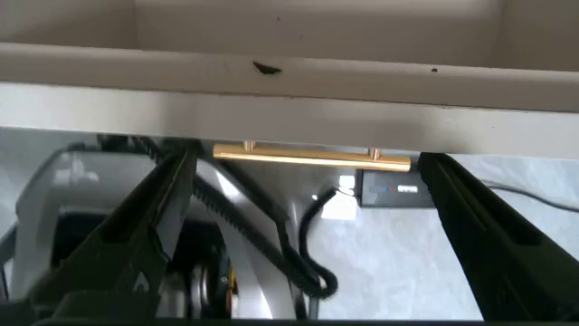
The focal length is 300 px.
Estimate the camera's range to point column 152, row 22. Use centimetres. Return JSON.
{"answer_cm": 26.8}
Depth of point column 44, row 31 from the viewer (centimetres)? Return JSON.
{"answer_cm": 17.7}
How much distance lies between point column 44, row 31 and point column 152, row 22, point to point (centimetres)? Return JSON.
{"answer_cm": 10.6}
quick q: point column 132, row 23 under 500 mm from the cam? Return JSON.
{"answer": true}
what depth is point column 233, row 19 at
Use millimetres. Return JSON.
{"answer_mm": 266}
